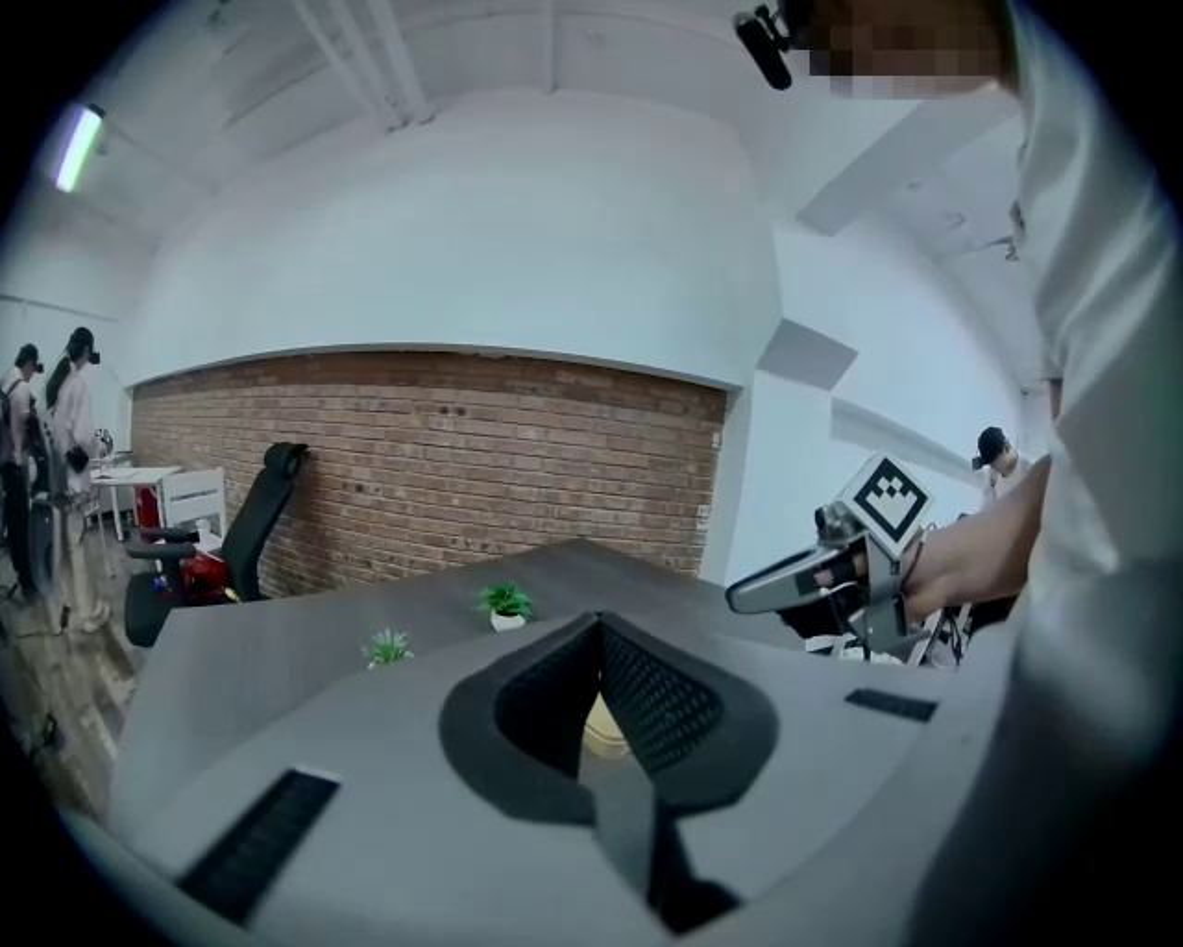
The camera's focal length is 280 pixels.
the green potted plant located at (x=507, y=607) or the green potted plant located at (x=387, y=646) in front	the green potted plant located at (x=387, y=646)
